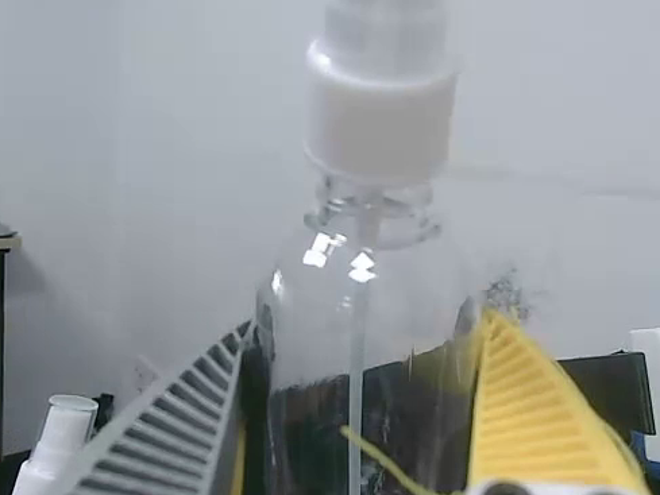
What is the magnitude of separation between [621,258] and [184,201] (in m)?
0.981

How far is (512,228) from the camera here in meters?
0.786

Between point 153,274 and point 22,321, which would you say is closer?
point 153,274

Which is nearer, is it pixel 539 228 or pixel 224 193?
pixel 539 228

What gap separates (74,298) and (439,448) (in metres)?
1.810

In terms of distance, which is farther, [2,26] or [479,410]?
[2,26]

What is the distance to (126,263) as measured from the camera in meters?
1.596

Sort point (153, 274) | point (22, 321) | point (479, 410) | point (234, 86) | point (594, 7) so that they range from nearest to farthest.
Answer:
point (479, 410) < point (594, 7) < point (234, 86) < point (153, 274) < point (22, 321)

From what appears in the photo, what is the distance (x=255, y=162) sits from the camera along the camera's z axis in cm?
122.0

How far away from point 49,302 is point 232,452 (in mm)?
1917

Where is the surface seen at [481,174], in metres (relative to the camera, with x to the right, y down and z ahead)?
(0.204, -0.098, 0.817)

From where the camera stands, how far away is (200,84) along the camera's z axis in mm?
1305

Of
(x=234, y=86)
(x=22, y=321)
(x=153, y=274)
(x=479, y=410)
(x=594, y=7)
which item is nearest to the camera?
(x=479, y=410)

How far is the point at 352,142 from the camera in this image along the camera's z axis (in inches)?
3.70

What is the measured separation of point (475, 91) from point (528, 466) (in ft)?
2.587

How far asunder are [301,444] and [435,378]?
27mm

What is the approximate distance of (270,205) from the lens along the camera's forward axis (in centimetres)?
121.1

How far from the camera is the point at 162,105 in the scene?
1407 mm

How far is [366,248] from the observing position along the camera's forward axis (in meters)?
0.103

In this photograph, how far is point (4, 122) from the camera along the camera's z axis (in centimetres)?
176.7

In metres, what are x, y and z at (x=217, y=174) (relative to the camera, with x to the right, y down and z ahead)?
(-0.237, -0.155, 1.305)

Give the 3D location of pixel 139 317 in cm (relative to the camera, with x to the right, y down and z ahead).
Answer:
(-48.2, 17.7, 159.2)

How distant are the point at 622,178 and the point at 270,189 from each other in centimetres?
69.3
